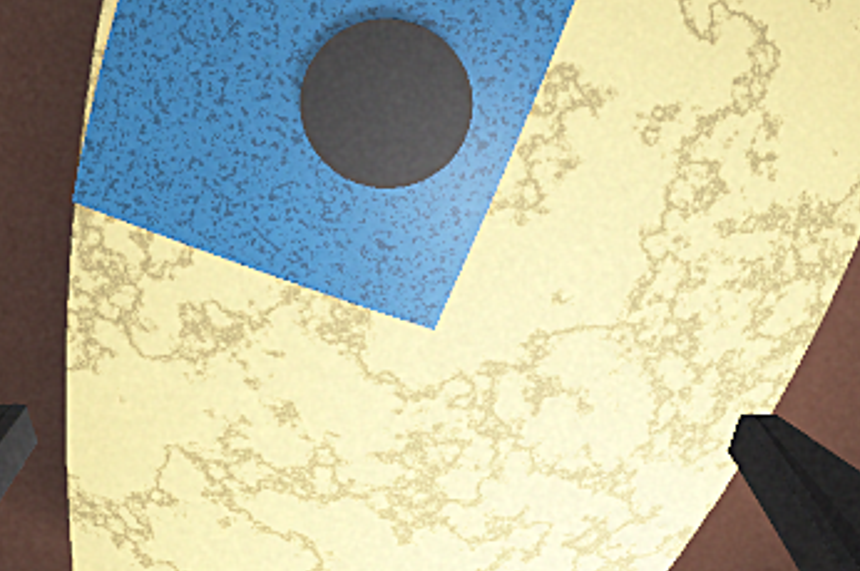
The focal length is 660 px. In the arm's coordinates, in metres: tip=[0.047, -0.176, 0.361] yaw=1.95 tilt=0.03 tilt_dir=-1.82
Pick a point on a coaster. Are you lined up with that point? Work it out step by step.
Coaster: pixel (386, 103)
Spot straight below the gripper: (398, 98)
Offset right in the picture ≈ -0.006 m
Offset up in the picture ≈ -0.003 m
Picture right, in the arm's axes = (cos(yaw), sin(yaw)) = (cos(1.95), sin(1.95)) = (-0.370, 0.929)
Picture up, in the arm's axes = (-sin(yaw), cos(yaw)) = (-0.929, -0.370)
Move = offset right × picture right + offset up × picture up = -0.006 × (-0.370, 0.929) + (-0.003) × (-0.929, -0.370) = (0.005, -0.004) m
New position = tip + move = (0.047, -0.176) + (0.005, -0.004) = (0.052, -0.180) m
Length of the move = √(0.005² + (-0.004)²) = 0.006 m
Lined up (within 0.02 m)? 0.006 < 0.02, so yes
